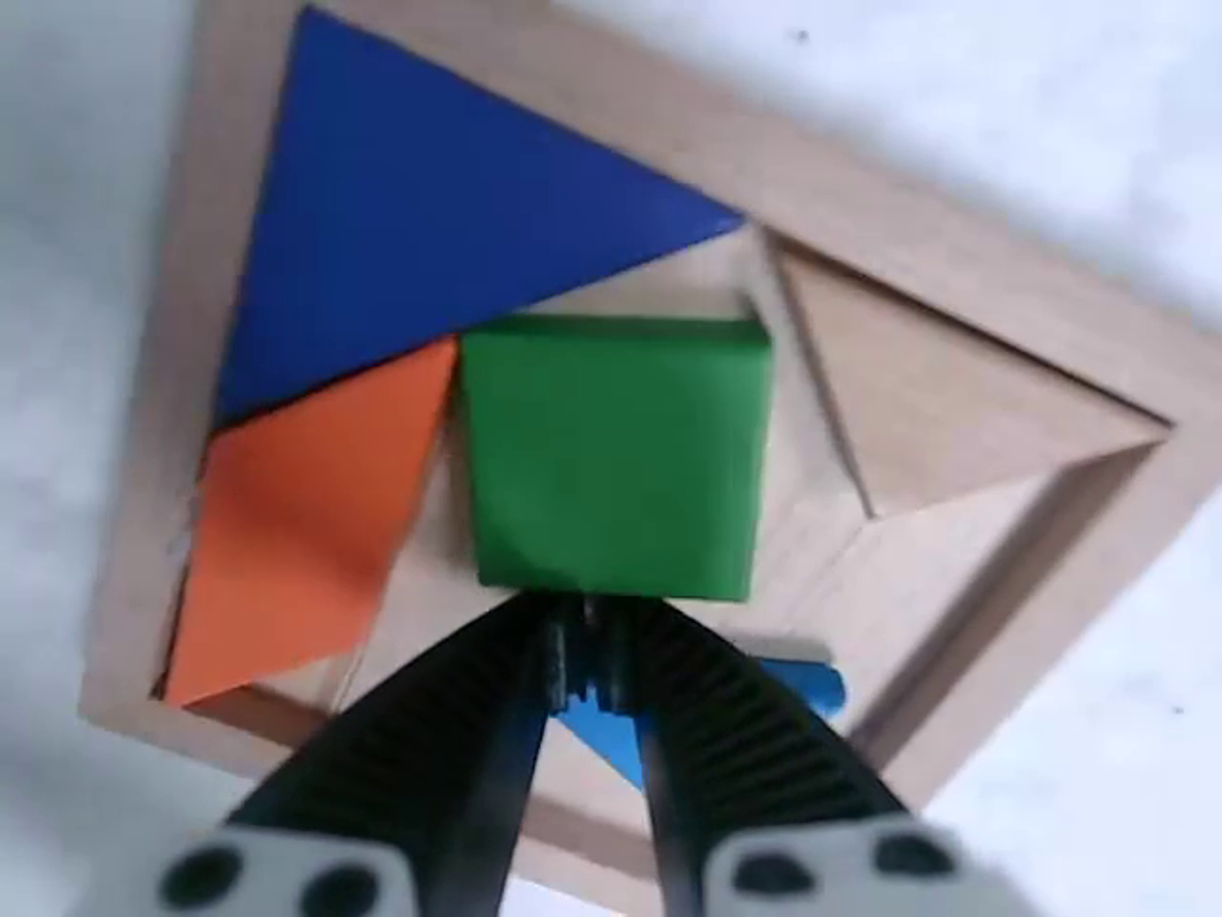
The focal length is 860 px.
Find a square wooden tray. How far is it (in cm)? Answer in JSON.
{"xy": [953, 279], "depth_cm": 9.0}
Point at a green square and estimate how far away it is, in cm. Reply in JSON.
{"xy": [615, 453], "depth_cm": 10.2}
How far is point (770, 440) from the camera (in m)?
0.11
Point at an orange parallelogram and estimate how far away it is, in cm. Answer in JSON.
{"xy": [306, 516], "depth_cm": 11.2}
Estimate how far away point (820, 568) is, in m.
0.12
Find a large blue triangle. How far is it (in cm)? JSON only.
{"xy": [419, 213], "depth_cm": 9.3}
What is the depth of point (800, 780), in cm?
8.5
